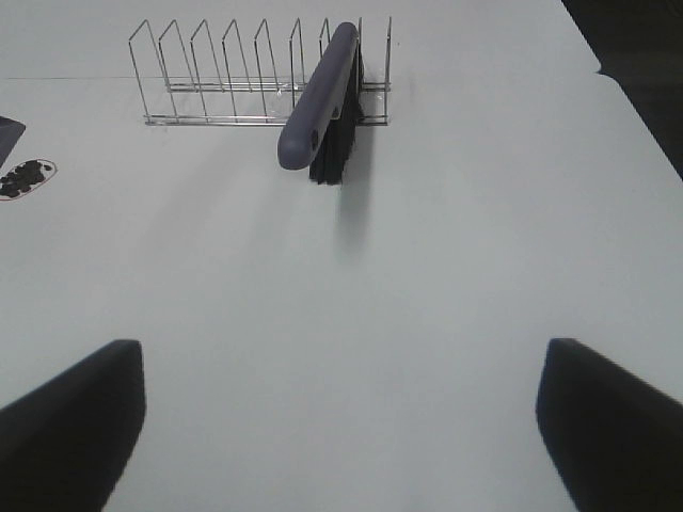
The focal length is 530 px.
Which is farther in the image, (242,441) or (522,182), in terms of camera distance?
(522,182)

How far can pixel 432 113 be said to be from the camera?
2.200ft

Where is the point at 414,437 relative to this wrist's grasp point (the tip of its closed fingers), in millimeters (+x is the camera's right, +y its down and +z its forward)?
(51, 109, 257)

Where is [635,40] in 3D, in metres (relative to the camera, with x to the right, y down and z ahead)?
(1.368, -0.928, 2.517)

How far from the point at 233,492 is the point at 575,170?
0.464 m

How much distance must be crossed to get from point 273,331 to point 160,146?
1.022 ft

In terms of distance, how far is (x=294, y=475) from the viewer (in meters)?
0.362

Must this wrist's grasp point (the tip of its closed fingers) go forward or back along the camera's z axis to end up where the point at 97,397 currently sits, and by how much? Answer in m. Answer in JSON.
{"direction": "back", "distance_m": 0.023}

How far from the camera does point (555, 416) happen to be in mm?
113

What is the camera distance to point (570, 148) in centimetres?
61.1

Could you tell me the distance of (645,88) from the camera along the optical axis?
7.229 feet

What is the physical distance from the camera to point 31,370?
426 millimetres

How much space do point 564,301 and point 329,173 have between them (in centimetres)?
26.5

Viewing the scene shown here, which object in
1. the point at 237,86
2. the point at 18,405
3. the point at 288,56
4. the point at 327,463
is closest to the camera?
the point at 18,405

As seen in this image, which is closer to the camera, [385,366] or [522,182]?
[385,366]

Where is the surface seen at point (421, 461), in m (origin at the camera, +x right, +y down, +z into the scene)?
(0.054, 0.151, 0.366)

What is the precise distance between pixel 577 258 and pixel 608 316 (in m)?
0.065

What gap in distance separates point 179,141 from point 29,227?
189mm

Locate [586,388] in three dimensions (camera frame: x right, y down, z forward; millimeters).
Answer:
(46, 28, 101)

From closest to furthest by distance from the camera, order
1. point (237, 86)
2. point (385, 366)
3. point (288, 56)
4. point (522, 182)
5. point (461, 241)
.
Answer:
1. point (385, 366)
2. point (461, 241)
3. point (522, 182)
4. point (237, 86)
5. point (288, 56)

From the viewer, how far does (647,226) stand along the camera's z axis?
1.701ft

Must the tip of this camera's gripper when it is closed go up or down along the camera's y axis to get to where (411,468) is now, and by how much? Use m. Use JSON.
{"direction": "down", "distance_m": 0.124}

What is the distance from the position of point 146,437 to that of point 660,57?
8.885 feet

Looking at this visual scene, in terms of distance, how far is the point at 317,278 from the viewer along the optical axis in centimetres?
48.4

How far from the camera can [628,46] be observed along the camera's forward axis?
2.466 meters

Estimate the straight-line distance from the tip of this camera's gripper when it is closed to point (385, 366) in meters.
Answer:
0.308

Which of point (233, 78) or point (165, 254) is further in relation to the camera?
point (233, 78)
